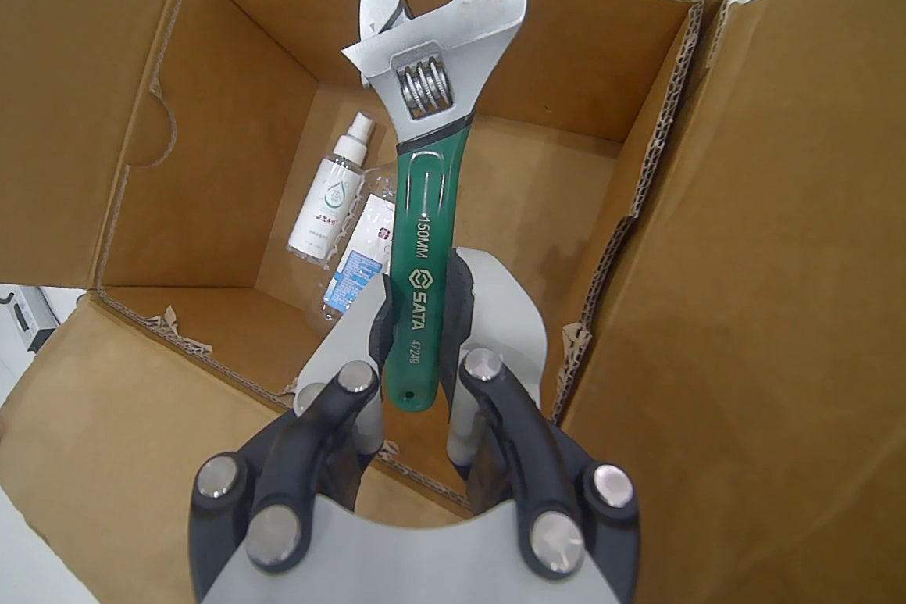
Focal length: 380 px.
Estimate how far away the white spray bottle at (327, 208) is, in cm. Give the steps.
Physical size ≈ 13.6 cm
Opposite edges: (306, 259), (367, 116)
Size in pixels = √((367 - 306)² + (259 - 116)²) = 155 px
Depth = focal length × physical size / size in pixels = 380 × 13.6 / 155 = 33.3 cm
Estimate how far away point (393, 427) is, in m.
0.208
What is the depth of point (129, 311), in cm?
23.7
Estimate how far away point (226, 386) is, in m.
0.201
